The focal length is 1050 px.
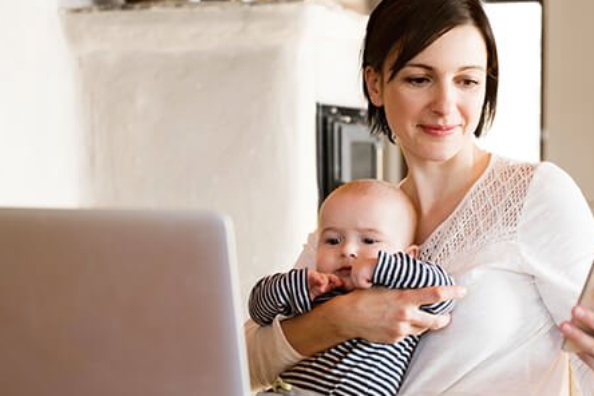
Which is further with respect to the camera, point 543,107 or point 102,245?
point 543,107

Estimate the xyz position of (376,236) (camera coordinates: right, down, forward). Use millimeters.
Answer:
(121, 58, 1599)

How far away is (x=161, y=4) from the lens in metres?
2.97

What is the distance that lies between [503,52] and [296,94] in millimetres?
880

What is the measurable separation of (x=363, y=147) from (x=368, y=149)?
0.05 metres

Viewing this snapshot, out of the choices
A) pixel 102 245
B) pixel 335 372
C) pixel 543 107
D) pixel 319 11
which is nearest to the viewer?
pixel 102 245

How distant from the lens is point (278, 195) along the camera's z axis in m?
2.96

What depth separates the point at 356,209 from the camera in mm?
1614

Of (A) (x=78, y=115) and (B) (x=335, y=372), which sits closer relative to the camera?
(B) (x=335, y=372)

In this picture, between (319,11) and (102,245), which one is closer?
(102,245)

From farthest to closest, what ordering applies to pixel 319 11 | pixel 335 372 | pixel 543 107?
pixel 543 107 → pixel 319 11 → pixel 335 372

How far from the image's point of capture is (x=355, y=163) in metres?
3.36

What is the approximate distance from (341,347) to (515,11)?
94 cm

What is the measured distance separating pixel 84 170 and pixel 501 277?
1.88 metres

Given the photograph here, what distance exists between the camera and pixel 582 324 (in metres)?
1.17

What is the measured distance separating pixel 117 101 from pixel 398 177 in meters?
3.80

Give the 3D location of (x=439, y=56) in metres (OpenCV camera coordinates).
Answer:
(0.22, -0.21, 1.60)

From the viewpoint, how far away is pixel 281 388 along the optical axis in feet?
4.91

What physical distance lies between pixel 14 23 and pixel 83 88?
0.36 meters

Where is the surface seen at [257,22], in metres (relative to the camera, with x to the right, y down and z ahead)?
(-0.11, -0.48, 2.92)

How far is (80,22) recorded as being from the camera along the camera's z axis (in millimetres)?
3027

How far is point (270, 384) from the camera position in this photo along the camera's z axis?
1.58 m

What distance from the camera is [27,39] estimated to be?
288cm
